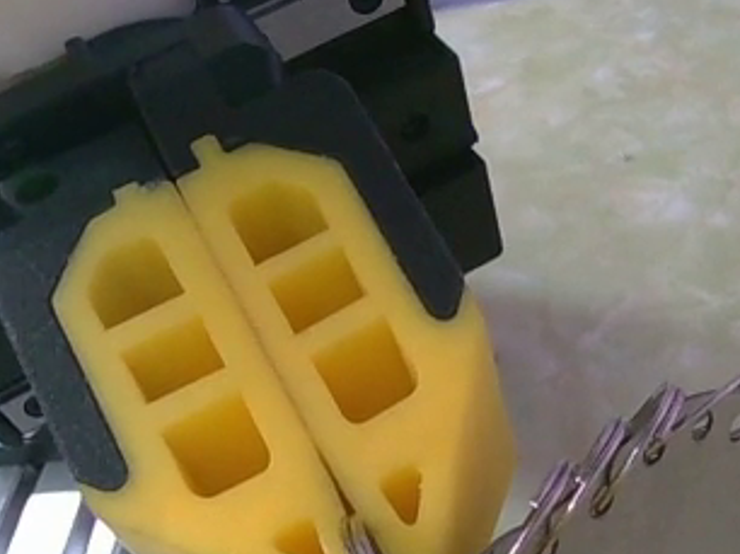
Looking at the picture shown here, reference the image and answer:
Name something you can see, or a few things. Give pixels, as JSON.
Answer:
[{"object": "keyring", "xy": [690, 552]}]

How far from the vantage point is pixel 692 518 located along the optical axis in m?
0.112

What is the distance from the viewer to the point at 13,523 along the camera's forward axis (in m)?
0.331

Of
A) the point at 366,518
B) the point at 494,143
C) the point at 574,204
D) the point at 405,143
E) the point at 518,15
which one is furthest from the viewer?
the point at 518,15

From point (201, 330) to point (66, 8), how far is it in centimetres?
6.6

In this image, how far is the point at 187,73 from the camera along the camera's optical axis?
132 millimetres

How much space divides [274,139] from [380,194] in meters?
0.016

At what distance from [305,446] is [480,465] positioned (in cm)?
2.1

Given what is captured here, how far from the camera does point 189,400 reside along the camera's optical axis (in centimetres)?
11.0

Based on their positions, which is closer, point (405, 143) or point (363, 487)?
point (363, 487)

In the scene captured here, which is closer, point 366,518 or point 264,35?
point 366,518

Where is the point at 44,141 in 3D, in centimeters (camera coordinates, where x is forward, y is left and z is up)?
(13.6, 4.5, 1.9)

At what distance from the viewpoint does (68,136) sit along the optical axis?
0.137 metres

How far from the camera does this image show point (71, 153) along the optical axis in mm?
137

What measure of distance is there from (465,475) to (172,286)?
1.76 inches

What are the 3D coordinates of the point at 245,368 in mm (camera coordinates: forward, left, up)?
(111, 14, -11)

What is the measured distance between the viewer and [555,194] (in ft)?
1.323

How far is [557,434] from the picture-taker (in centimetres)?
30.1
